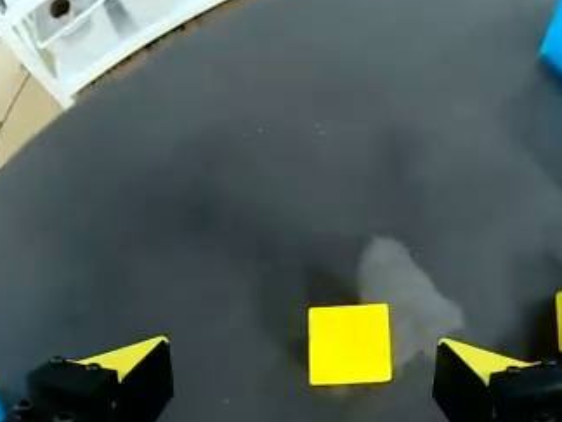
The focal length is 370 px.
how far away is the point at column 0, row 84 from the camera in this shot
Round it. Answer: 158 centimeters
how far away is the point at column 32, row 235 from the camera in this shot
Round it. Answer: 21 centimeters
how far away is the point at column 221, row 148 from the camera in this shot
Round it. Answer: 21 centimeters
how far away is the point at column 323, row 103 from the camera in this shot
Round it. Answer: 21 centimeters
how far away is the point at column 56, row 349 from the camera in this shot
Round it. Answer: 18 centimeters
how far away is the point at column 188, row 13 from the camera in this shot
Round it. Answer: 123 centimeters
